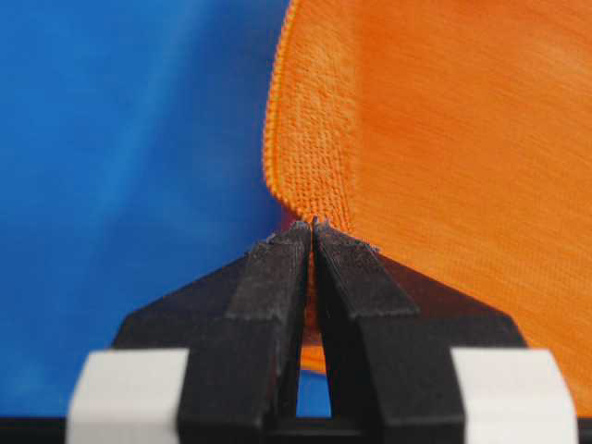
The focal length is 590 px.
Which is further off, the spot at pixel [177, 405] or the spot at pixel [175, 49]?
My answer is the spot at pixel [175, 49].

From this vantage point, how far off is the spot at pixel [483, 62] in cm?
I'd estimate 24.8 centimeters.

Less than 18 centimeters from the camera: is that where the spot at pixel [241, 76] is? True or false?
false

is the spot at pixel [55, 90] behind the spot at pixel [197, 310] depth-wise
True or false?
true

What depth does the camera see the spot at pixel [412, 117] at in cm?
Maybe 23.9 centimeters.

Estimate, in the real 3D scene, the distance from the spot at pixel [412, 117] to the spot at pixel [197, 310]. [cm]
Best guess: 17.7 centimeters.

